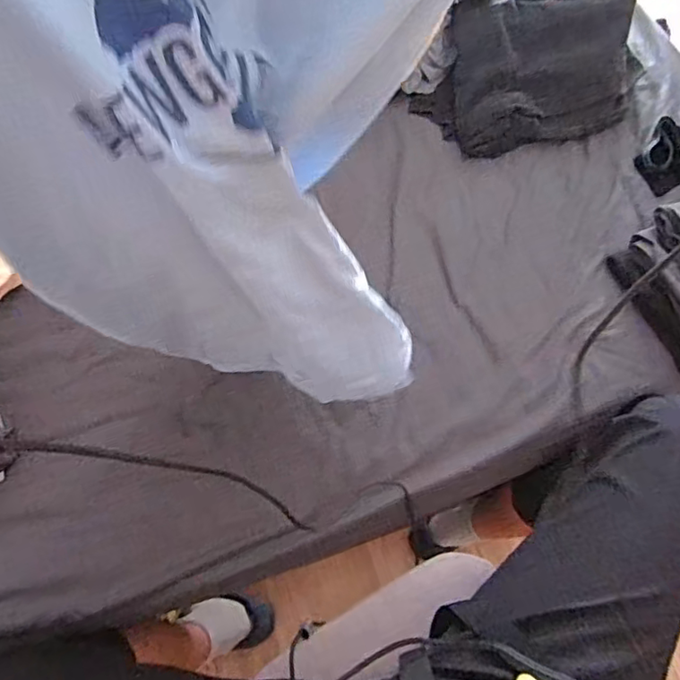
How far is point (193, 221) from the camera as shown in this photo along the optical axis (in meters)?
0.383

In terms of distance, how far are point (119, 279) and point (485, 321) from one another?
1.815 ft

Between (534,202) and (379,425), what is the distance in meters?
0.476

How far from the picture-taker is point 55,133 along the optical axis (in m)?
0.327

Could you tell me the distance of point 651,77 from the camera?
42.01 inches

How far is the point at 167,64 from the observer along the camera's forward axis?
307mm

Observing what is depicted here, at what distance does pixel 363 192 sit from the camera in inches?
36.87

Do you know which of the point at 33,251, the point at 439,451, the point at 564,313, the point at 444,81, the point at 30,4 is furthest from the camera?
the point at 444,81

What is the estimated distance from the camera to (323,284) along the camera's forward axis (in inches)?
20.34

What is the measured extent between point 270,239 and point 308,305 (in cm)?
9.8

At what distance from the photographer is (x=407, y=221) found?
0.921 metres

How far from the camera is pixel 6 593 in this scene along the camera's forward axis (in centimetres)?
71.0

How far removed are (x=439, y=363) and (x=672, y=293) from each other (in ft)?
1.178

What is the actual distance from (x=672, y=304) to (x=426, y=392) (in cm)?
38.8

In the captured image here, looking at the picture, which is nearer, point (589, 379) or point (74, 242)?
point (74, 242)

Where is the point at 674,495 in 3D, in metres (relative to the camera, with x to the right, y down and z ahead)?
(0.392, 0.181, 0.659)

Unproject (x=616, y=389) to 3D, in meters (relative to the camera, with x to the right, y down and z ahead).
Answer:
(0.404, 0.070, 0.817)

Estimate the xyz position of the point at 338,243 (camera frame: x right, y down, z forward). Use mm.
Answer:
(-1, -85, 495)

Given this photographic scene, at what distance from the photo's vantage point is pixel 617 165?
99.0 cm

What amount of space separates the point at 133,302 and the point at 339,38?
0.965 feet

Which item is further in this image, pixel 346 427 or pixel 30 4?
pixel 346 427

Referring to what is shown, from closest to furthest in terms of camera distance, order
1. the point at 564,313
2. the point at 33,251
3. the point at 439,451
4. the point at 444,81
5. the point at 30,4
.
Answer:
the point at 30,4 → the point at 33,251 → the point at 439,451 → the point at 564,313 → the point at 444,81

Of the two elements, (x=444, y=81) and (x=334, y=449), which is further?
(x=444, y=81)
